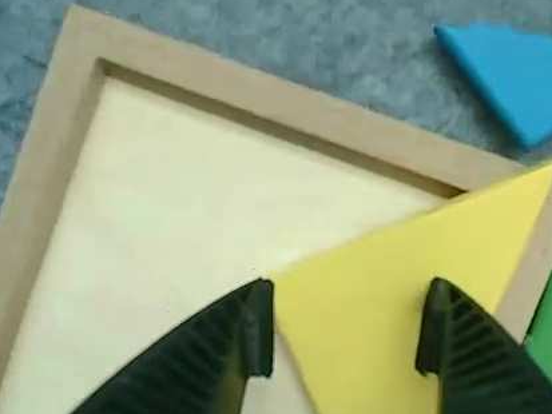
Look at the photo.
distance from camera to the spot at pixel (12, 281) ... 14.3 centimetres
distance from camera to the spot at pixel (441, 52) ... 13.3 centimetres
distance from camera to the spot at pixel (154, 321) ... 14.4 centimetres
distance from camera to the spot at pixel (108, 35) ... 13.4 centimetres
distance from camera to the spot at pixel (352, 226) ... 13.6 centimetres
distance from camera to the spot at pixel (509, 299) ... 12.7 centimetres
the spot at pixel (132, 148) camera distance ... 14.2 centimetres
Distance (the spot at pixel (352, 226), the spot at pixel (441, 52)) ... 4.4 centimetres
